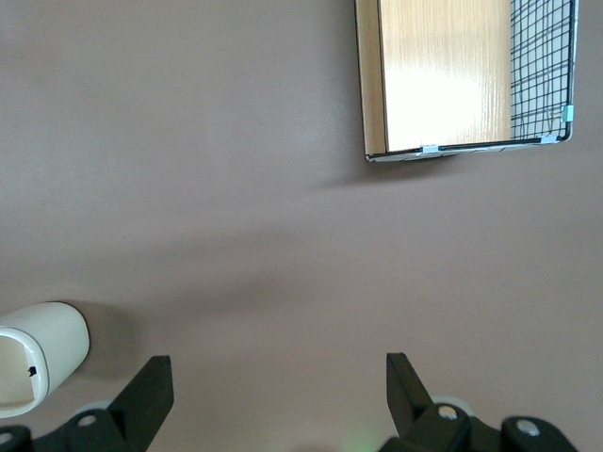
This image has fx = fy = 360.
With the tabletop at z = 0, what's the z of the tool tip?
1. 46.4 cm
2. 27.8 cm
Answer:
1. 46.4 cm
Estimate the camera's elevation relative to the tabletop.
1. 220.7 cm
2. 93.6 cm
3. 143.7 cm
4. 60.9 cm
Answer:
4. 60.9 cm
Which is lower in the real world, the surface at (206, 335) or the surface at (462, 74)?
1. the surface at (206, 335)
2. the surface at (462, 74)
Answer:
1. the surface at (206, 335)
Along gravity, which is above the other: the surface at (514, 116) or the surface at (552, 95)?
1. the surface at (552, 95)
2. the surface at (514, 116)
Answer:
1. the surface at (552, 95)
